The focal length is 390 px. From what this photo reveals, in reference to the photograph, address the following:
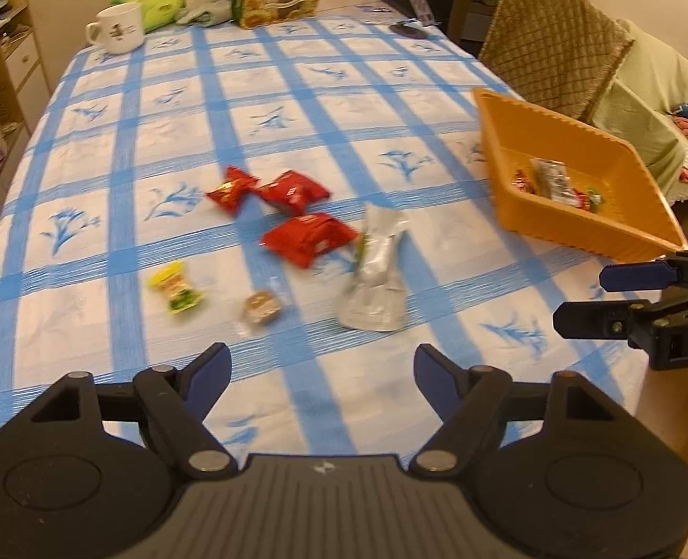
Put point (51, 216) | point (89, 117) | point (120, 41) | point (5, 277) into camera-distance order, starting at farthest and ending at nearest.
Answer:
point (120, 41) > point (89, 117) > point (51, 216) > point (5, 277)

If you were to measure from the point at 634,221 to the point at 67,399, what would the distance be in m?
0.570

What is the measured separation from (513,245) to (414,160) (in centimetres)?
14.5

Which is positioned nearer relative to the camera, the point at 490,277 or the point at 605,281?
the point at 605,281

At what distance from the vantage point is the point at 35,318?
0.245m

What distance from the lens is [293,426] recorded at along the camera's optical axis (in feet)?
0.780

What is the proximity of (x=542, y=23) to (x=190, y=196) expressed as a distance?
3.468 feet

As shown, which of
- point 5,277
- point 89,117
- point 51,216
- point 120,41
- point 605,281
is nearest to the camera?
point 605,281

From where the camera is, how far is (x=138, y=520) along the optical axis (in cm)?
4.3

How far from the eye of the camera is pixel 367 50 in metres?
0.601

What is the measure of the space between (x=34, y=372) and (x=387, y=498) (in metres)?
0.296

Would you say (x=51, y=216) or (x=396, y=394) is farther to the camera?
(x=51, y=216)

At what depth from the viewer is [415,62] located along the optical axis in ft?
1.952

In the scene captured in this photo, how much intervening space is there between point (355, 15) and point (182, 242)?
70.8 cm

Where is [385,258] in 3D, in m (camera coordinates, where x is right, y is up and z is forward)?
(0.032, 0.016, 0.301)

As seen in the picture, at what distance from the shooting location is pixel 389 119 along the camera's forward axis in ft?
1.516

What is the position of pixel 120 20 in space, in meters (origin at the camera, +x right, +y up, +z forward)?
(-0.380, 0.440, 0.472)

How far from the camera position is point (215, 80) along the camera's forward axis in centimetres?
47.9

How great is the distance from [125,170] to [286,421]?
305 millimetres

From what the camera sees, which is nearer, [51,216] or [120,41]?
[51,216]

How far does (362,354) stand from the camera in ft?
0.901

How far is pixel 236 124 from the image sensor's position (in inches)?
16.40

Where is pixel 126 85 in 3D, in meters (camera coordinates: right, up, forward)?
(-0.322, 0.286, 0.459)
